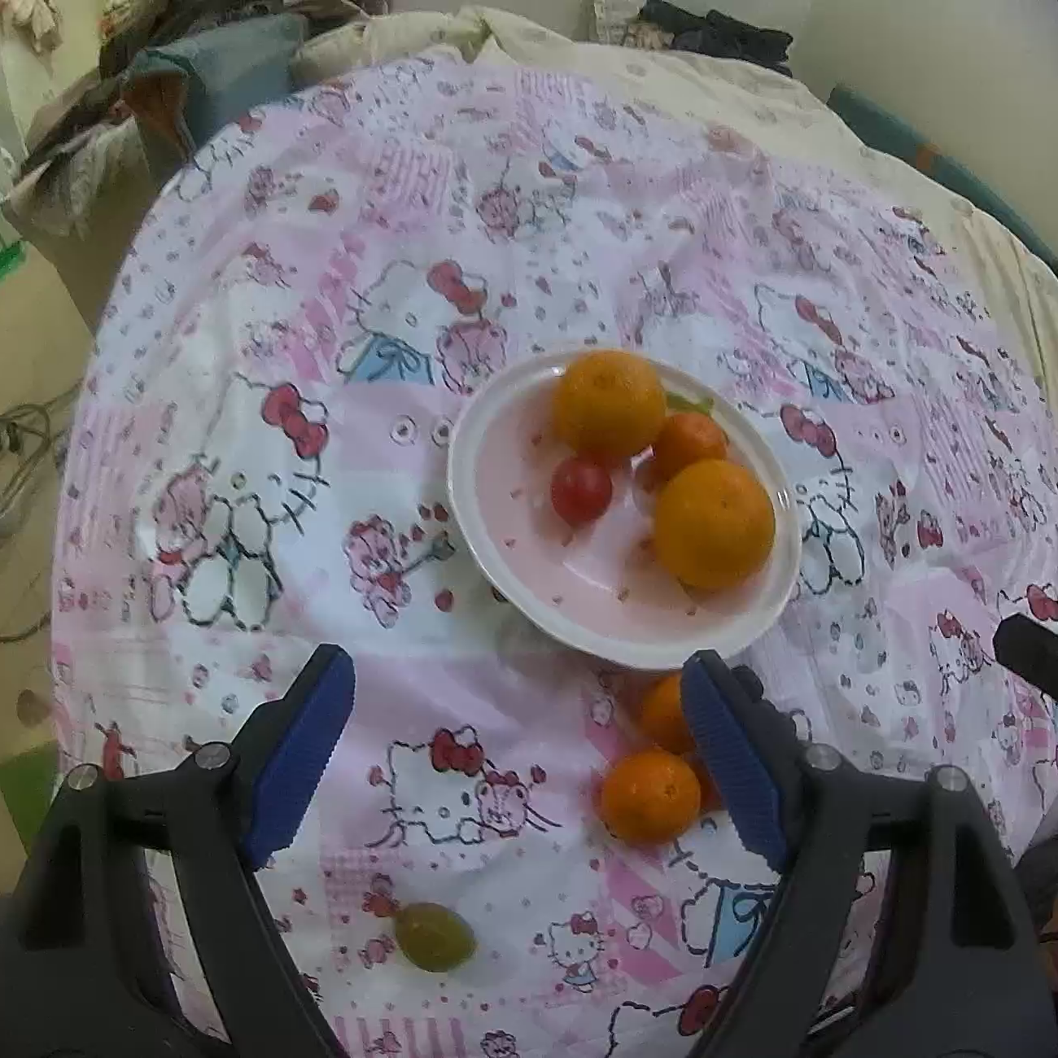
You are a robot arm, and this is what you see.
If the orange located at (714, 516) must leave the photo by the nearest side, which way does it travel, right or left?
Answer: right
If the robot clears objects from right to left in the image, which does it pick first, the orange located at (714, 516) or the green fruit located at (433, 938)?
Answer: the orange
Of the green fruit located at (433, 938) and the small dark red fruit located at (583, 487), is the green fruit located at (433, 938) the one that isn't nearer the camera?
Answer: no
